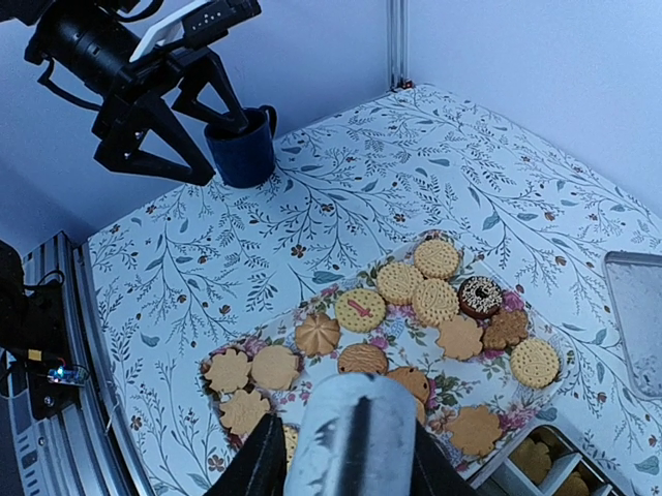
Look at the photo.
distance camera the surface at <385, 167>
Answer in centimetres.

48.4 centimeters.

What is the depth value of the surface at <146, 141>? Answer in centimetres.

47.0 centimeters.

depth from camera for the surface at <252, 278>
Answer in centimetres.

37.4 centimeters.

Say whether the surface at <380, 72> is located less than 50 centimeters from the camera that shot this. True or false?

False.

